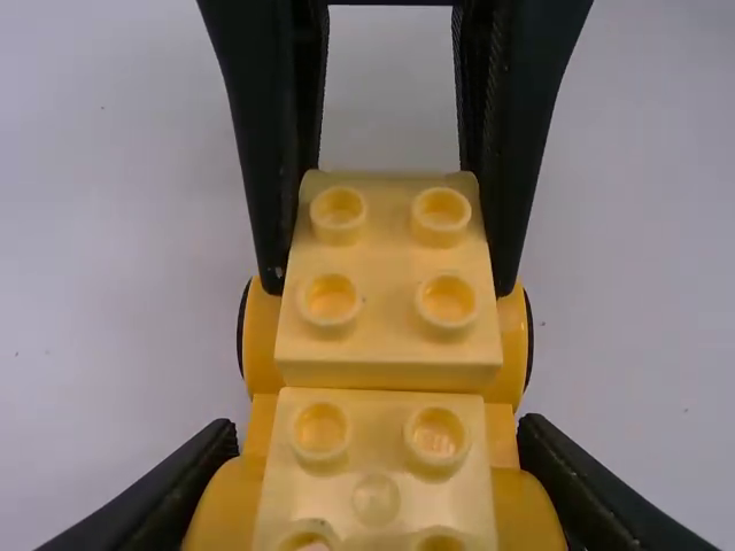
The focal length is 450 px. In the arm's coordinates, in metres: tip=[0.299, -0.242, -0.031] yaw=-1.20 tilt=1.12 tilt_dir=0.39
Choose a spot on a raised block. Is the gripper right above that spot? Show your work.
Raised block: pixel (373, 459)
Going straight down, the gripper lands at: (379, 442)
Gap right in the image: about 0.001 m
Gap up in the image: about -0.012 m
Image right, in the arm's axes = (cos(yaw), sin(yaw)) = (cos(-1.20), sin(-1.20)) = (0.362, -0.932)
Image up, in the arm's axes = (-sin(yaw), cos(yaw)) = (0.932, 0.362)
Move = gap right * image right + gap up * image up = 0.001 * (0.362, -0.932) + (-0.012) * (0.932, 0.362) = (-0.011, -0.005) m
Target = tip + move = (0.299, -0.242) + (-0.011, -0.005) = (0.288, -0.247) m
Length of the move = sqrt((-0.011)^2 + (-0.005)^2) = 0.012 m
Lined up (within 0.02 m)? 0.012 < 0.02, so yes
